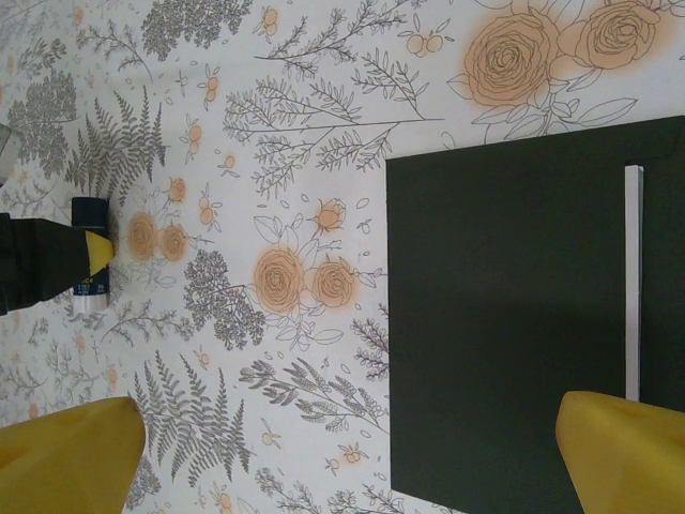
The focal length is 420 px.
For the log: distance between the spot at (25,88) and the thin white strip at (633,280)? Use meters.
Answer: 0.567
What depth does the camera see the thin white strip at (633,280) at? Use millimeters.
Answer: 162
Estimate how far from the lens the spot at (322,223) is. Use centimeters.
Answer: 24.4
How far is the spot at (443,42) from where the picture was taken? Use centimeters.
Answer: 20.4
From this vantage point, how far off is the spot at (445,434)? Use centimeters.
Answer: 20.5
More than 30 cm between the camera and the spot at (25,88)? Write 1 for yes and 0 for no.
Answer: 1
